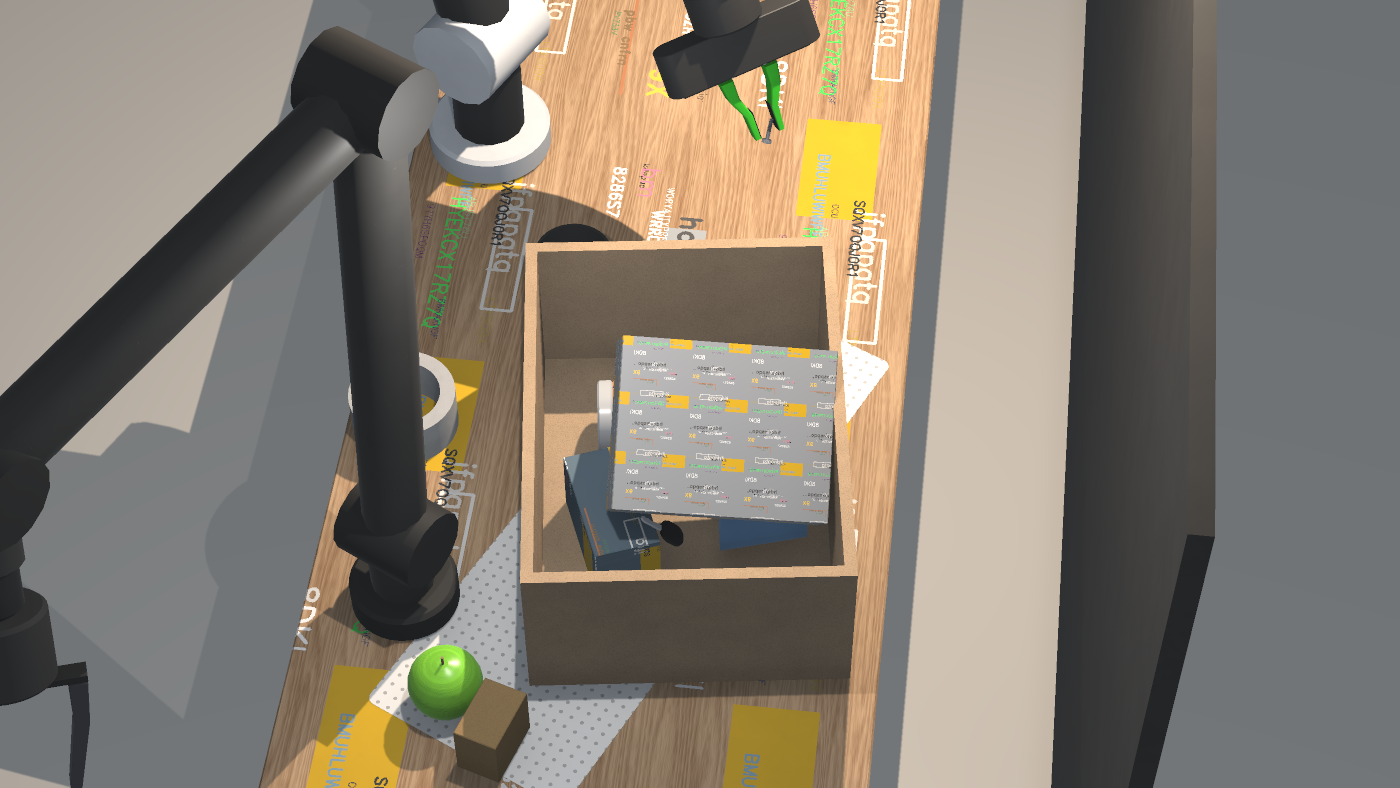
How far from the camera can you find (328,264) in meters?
3.827

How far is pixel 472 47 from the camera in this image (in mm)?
2861

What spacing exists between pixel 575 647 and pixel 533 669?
5.4cm

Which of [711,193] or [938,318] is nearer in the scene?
[711,193]

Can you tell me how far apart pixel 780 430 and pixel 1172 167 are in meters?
0.439

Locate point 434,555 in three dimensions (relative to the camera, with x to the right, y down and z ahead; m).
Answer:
(-0.245, 0.149, 2.594)

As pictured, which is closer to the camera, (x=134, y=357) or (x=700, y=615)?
(x=134, y=357)

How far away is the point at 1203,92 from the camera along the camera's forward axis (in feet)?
7.624

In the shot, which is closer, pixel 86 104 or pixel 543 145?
pixel 543 145

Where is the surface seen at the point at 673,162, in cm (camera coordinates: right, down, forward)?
(-2.9, -25.0, 303.7)

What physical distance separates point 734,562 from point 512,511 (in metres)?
0.226

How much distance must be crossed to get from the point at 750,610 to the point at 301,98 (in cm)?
66.0

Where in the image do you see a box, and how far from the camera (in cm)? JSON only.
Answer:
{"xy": [491, 730], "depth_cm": 252.9}

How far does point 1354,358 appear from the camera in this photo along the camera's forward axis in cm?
372.3

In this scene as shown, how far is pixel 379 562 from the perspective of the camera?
257.5 centimetres

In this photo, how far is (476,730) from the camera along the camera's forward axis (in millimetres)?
2529

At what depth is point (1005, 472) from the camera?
3609 mm

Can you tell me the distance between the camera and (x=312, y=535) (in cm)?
354.9
